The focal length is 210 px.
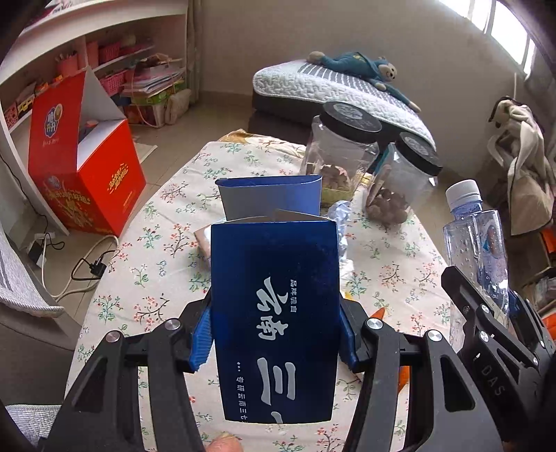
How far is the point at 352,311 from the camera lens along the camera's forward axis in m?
0.089

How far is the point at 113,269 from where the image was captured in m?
0.247

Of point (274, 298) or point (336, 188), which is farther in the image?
point (336, 188)

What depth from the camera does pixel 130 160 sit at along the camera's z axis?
1.827 feet

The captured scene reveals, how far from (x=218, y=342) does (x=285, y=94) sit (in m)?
0.595

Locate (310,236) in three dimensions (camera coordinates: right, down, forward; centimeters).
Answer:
(1.6, 0.3, 9.1)

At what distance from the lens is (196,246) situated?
0.962ft

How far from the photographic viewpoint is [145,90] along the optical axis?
26.81 inches

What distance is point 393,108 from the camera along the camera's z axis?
0.465 metres

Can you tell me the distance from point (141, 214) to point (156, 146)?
0.706 meters

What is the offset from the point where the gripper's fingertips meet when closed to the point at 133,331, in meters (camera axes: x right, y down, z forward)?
(-0.178, 0.094, 0.076)

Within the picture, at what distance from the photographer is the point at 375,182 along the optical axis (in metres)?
0.349

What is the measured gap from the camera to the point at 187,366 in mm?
60

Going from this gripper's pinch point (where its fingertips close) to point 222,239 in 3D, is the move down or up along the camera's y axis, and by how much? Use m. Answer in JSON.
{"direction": "up", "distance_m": 0.031}

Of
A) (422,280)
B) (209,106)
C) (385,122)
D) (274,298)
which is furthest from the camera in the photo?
(209,106)

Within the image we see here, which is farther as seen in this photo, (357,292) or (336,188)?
(336,188)

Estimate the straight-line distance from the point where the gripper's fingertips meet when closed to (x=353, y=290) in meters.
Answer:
0.200

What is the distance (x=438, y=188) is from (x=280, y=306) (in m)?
1.342

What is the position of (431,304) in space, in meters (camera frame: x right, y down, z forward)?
(0.274, 0.128, 0.281)

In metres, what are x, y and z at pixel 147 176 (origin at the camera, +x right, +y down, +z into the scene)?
(-0.495, -0.213, 0.720)

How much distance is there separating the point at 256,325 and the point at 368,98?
2.042 ft

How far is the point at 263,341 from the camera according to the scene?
8.5 cm

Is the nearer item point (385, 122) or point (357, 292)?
point (357, 292)

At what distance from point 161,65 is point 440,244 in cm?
152.0

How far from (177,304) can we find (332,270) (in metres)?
0.225

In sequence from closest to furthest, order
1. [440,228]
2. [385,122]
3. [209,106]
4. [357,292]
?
[357,292] < [385,122] < [440,228] < [209,106]

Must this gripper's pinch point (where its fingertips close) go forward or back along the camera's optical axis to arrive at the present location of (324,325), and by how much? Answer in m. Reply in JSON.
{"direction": "back", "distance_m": 0.045}
